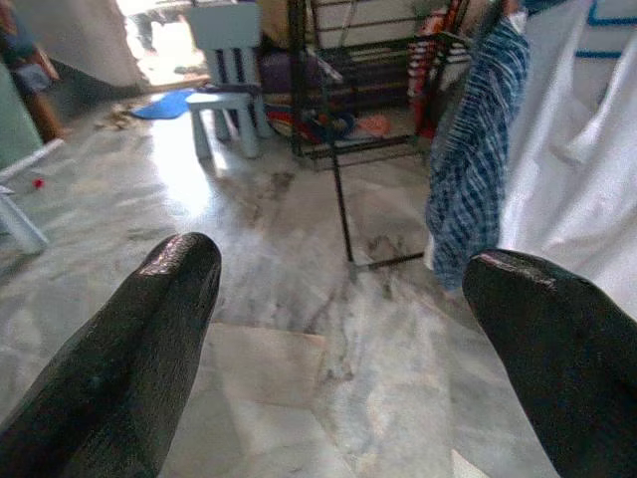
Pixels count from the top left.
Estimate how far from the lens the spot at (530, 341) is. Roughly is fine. 8 centimeters.
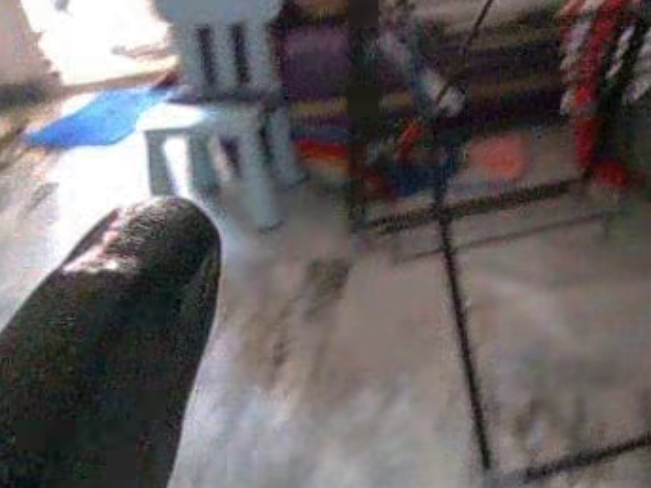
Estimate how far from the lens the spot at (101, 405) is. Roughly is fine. 7 centimeters.
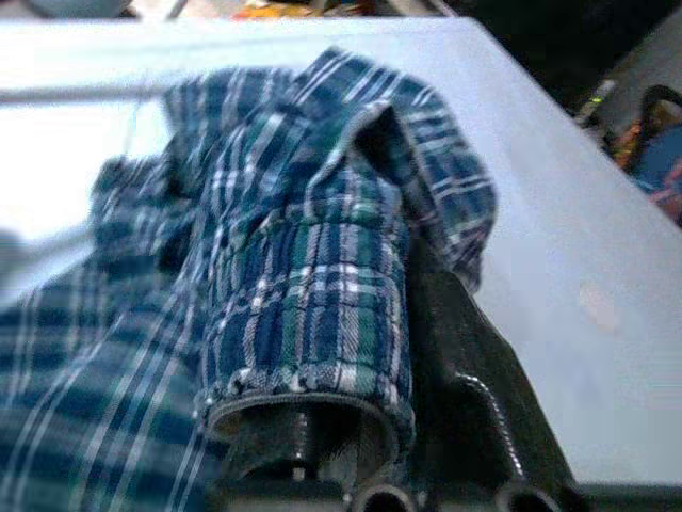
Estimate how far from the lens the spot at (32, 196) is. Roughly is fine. 19 centimeters.
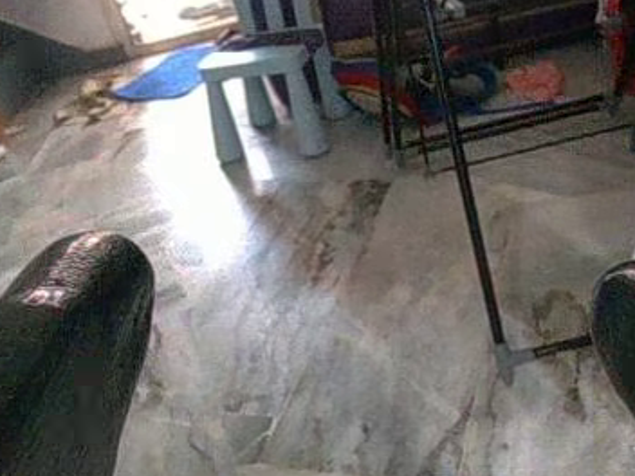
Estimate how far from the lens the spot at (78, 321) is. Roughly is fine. 8 centimeters.
